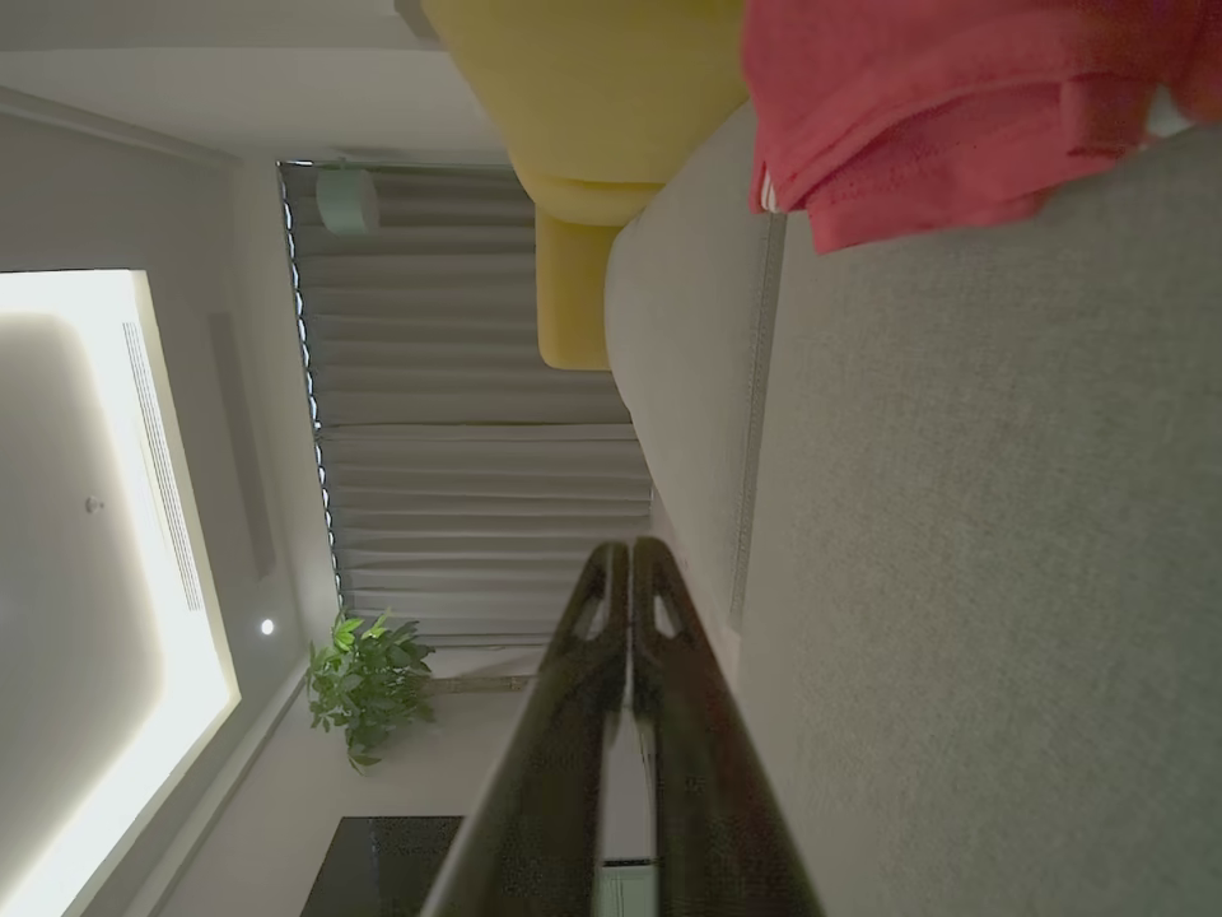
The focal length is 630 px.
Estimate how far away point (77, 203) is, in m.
2.213
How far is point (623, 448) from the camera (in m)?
3.749
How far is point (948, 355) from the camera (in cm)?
19.0
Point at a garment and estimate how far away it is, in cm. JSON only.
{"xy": [948, 78], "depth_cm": 11.8}
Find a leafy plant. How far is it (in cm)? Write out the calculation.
Position in the image: (365, 673)
Opposite edges: (314, 722), (422, 644)
Span in the image = √((422 - 314)² + (722 - 644)²) = 133 px
Physical span ≈ 70.9 cm
Distance from the camera = focal length × physical span / span in the image = 630 × 70.9 / 133 = 335.8 cm
